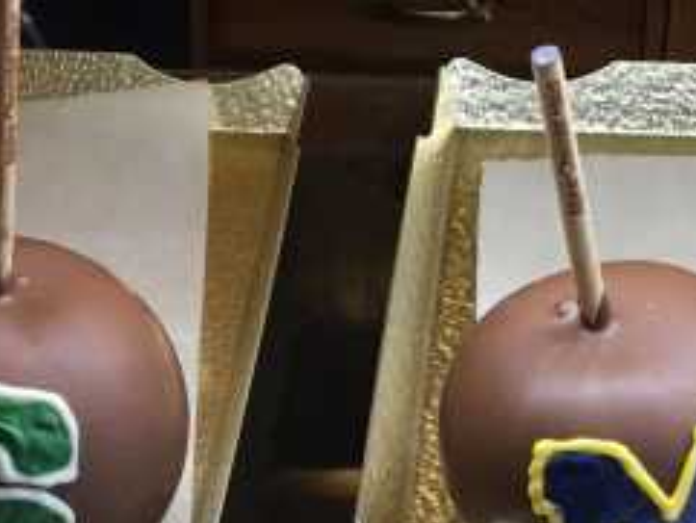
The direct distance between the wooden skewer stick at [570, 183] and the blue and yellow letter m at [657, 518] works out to 8.8 centimetres.
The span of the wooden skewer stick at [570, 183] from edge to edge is 0.6 centimetres.
